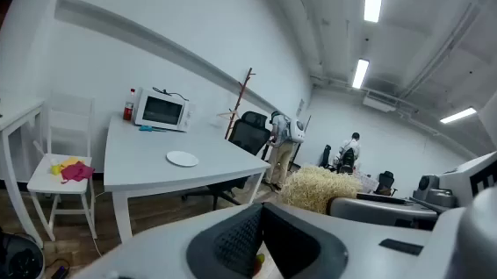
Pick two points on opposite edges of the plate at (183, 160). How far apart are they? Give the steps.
Physical span ≈ 15.5 cm
Opposite edges: (165, 156), (199, 161)
Apparent span = sqrt((199 - 165)^2 + (161 - 156)^2) = 34 px
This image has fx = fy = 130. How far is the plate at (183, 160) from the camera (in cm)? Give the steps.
Depth = focal length * physical span / apparent span = 130 * 15.5 / 34 = 59.3 cm
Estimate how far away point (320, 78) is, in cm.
374.9
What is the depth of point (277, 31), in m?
1.916
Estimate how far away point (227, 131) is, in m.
1.819
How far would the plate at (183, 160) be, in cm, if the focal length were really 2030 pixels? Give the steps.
Depth = focal length * physical span / apparent span = 2030 * 15.5 / 34 = 925.4 cm
